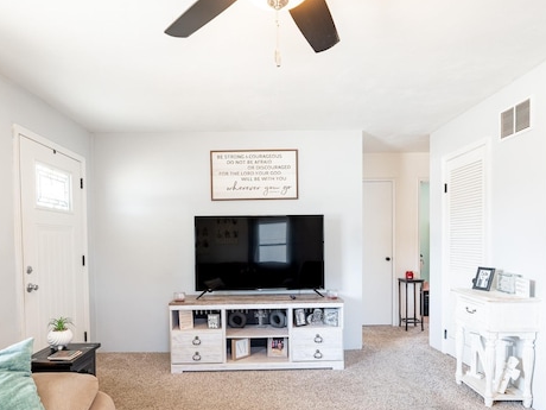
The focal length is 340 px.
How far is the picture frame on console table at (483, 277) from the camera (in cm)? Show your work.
Edges: (486, 266), (480, 290)
Real span ≈ 19.1 cm
Span in the image = √((486 − 480)² + (290 − 266)²) = 25 px
Distance from the camera = focal length × real span / span in the image = 340 × 19.1 / 25 = 259.8 cm
